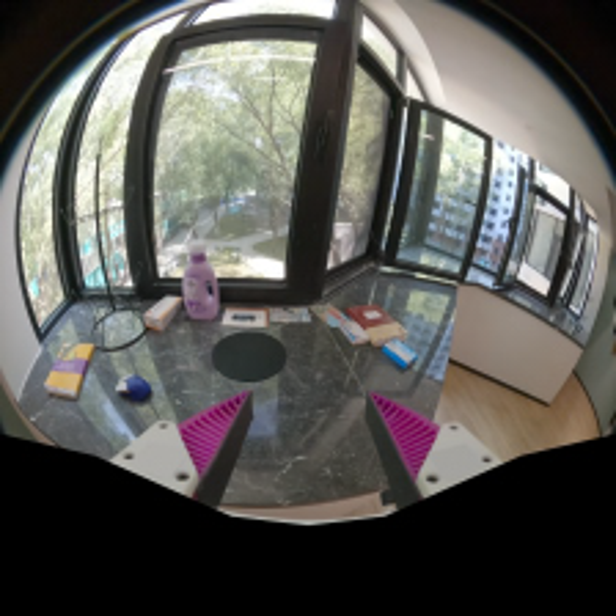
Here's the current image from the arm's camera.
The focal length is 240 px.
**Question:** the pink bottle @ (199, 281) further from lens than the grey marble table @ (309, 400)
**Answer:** yep

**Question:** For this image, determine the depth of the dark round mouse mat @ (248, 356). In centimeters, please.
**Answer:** 67.4cm

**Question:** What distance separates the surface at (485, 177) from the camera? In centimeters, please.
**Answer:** 104.7cm

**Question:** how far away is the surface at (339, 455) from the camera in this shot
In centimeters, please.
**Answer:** 43.6cm

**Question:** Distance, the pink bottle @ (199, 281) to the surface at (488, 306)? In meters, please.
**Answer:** 2.161m

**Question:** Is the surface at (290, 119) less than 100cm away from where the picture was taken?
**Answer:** yep

